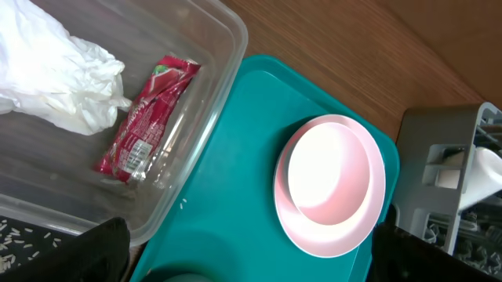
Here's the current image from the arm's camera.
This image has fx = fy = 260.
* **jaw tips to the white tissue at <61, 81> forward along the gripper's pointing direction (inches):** 5.3
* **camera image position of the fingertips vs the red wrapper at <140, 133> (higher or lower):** lower
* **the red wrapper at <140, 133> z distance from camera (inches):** 9.7
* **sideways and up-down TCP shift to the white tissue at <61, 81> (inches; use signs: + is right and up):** (-6.1, 1.0)
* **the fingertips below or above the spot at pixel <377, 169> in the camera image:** below
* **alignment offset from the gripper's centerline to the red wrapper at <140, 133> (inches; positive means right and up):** (-4.2, -1.1)
